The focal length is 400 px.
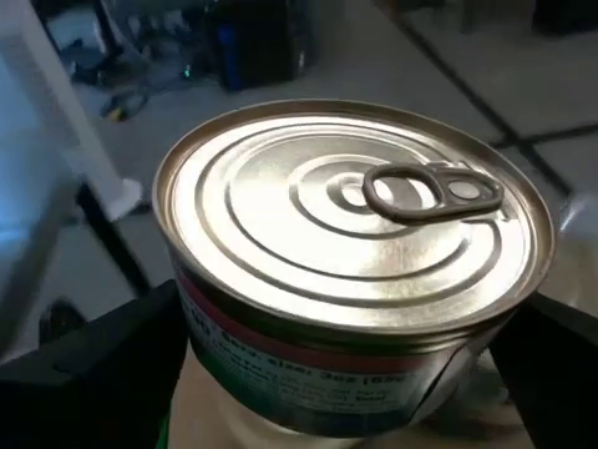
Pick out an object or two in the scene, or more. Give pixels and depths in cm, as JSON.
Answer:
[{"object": "tin", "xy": [355, 268], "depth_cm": 7.6}]

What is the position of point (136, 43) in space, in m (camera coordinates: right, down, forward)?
(-1.132, -1.261, 2.806)

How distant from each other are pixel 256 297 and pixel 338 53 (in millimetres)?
3051

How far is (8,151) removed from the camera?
2313 millimetres

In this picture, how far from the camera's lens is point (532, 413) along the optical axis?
8.2 centimetres

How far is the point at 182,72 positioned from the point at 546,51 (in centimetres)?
236.3

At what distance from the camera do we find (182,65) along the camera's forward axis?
112.84 inches

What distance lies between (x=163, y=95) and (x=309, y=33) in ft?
3.430

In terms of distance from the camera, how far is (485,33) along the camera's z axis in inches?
109.51

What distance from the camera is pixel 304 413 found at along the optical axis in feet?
0.265

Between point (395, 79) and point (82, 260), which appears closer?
point (82, 260)

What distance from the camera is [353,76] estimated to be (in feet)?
8.366

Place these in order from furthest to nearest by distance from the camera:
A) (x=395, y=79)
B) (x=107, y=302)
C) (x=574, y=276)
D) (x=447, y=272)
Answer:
(x=395, y=79) → (x=107, y=302) → (x=574, y=276) → (x=447, y=272)

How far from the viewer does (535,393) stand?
0.265ft

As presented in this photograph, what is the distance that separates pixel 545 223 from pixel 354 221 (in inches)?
1.66

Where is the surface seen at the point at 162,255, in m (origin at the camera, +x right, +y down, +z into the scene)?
(-0.533, 0.120, 1.578)

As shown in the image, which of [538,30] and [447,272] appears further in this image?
[538,30]

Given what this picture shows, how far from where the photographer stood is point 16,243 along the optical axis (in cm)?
172.9
